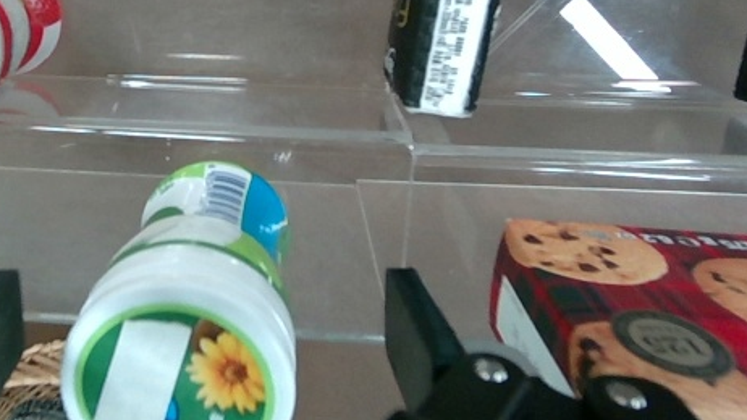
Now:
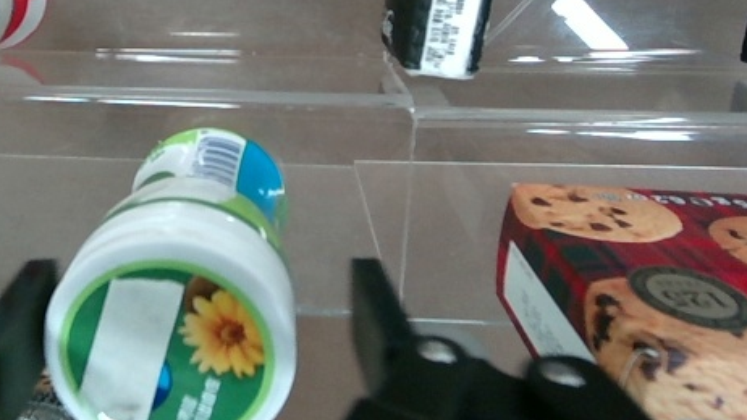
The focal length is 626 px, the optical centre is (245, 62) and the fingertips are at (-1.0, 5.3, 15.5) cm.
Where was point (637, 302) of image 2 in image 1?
[618, 348]
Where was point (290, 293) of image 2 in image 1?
[290, 332]
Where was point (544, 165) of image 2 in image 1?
[538, 187]
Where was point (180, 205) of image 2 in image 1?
[188, 249]
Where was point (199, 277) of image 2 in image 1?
[205, 320]
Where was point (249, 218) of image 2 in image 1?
[253, 260]
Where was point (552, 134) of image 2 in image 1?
[547, 172]
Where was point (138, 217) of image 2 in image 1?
[148, 260]
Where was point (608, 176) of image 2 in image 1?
[599, 208]
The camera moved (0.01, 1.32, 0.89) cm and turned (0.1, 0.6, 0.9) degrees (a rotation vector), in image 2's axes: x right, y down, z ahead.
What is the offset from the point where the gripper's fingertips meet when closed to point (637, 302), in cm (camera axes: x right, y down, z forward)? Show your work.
In image 1: (618, 348)
Lens distortion: small
Corrected for the turn = (618, 348) rotated by (-0.1, -0.6, -0.9) degrees = (614, 342)
Disparity in y = 342 − 302 = 40 px
Pixels from centre = 342 − 62 = 280 px
Depth = (focal length × move down − pixels from centre × move ahead) / disparity = (626 × 1.32 − 280 × 0.89) / 40 = (826.32 − 249.2) / 40 = 577.12 / 40 = 14.4 cm
Right of the camera ≈ 9.2 cm
Down from the camera ≈ 5.6 cm
From the fingertips = (right, down, depth) − fingertips = (9.2, 5.6, 14.4) − (-1.0, 5.3, 15.5) = (10.2, 0.3, -1.1) cm
If I closed now, would that point be between the fingertips? no
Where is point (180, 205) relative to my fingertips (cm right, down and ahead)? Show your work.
In image 1: (188, 249)
Lens distortion: small
Corrected for the turn = (188, 249) rotated by (-0.1, -0.6, -0.9) degrees = (184, 251)
Disparity in y = 251 − 205 = 46 px
Pixels from centre = 251 − 62 = 189 px
Depth = (focal length × move down − pixels from centre × move ahead) / disparity = (626 × 1.32 − 189 × 0.89) / 46 = (826.32 − 168.21) / 46 = 658.11 / 46 = 14.3 cm
Right of the camera = (x − centre x) × depth / focal length = (180 − 245) × 14.3 / 626 = -1.5 cm
Down from the camera = (y − centre y) × depth / focal length = (205 − 62) × 14.3 / 626 = 3.3 cm
From the fingertips = (right, down, depth) − fingertips = (-1.5, 3.3, 14.3) − (-1.0, 5.3, 15.5) = (-0.5, -2.0, -1.2) cm
If I closed now, would that point be between the fingertips? no
